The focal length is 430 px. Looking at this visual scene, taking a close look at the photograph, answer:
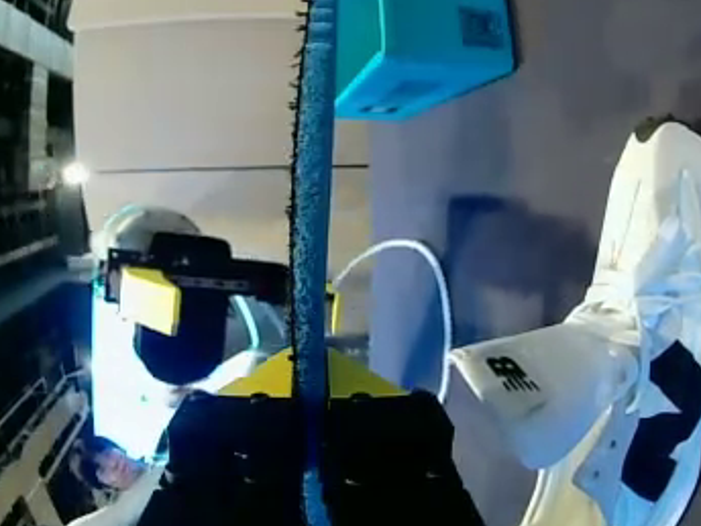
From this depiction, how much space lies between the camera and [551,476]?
23.5 cm

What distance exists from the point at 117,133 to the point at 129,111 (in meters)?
0.12

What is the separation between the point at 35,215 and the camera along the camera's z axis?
5010mm

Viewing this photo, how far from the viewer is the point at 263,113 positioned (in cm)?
176.1

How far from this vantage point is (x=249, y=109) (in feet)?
5.71

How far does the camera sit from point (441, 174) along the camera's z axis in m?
0.58

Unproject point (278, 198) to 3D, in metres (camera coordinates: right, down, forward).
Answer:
(-0.333, -0.294, 1.943)

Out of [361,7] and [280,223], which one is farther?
[280,223]

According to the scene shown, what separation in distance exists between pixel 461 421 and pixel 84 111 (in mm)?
1924

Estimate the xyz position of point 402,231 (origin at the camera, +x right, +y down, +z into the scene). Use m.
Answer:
(0.094, -0.056, 0.768)

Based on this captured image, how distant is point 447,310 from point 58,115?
6.66 m

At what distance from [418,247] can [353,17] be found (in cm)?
42.0

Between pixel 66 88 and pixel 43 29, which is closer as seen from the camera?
pixel 43 29

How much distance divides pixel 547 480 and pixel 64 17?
7.12 meters

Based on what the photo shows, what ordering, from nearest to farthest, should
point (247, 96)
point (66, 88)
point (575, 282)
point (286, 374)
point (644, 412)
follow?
point (286, 374)
point (644, 412)
point (575, 282)
point (247, 96)
point (66, 88)

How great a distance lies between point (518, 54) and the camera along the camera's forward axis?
1.193 ft

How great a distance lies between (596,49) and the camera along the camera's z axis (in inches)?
10.33

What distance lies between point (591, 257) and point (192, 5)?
180.5 cm

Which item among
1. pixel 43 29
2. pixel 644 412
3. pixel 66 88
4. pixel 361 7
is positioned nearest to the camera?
pixel 644 412

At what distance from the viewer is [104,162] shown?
171.3 centimetres

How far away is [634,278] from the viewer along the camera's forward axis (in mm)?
174

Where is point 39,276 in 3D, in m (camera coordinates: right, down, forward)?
(-4.524, 0.378, 5.127)
